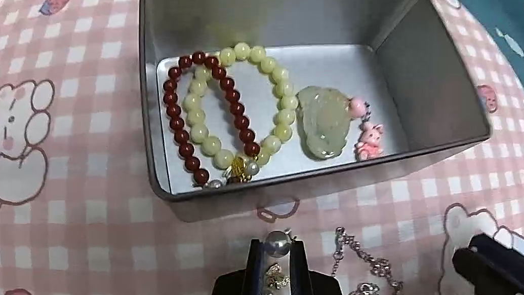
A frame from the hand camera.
Q: From the camera's view, a person staring at the pearl earring hears 'look at the pink charm'. Which way do they turn, left or right?
A: right
Q: Camera's view: is rightward or leftward the way to push the pink charm so it ends up touching the pearl earring?
A: leftward
